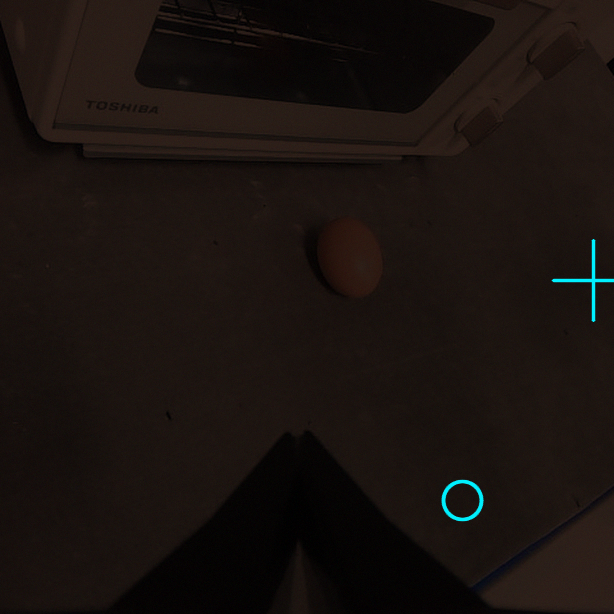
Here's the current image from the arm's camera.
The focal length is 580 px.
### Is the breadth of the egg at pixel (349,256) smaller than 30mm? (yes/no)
no

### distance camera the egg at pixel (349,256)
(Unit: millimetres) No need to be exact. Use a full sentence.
The picture puts the egg at pixel (349,256) at a depth of 395mm.

